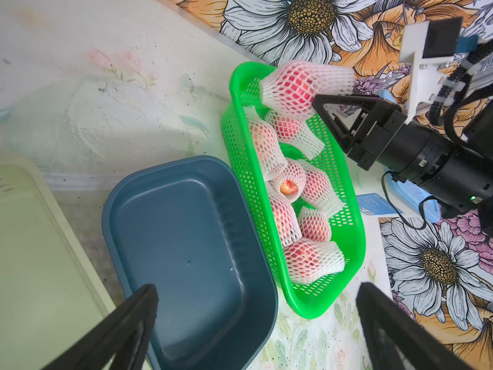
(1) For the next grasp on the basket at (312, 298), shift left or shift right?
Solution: Right.
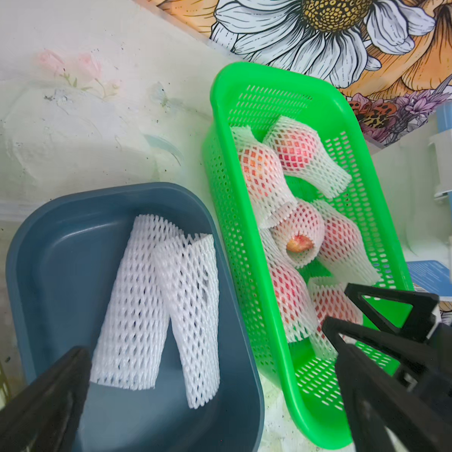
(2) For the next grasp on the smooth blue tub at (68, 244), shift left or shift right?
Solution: Left.
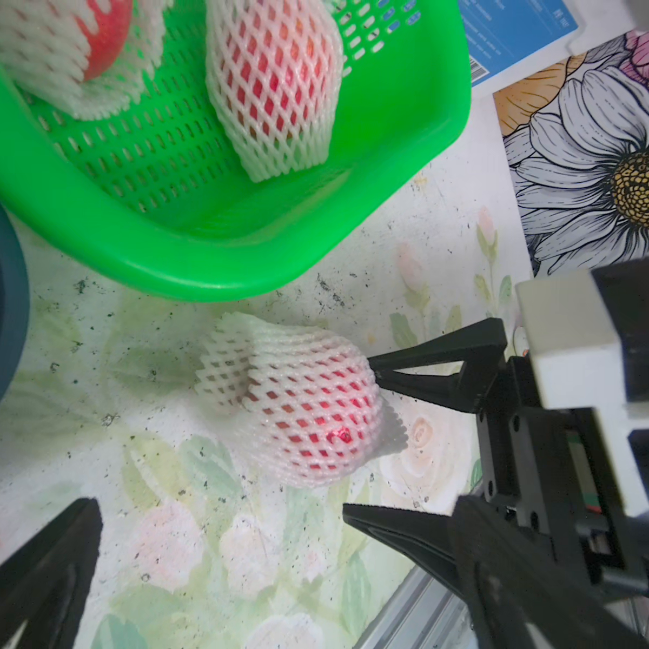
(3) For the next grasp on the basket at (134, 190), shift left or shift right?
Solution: Left.
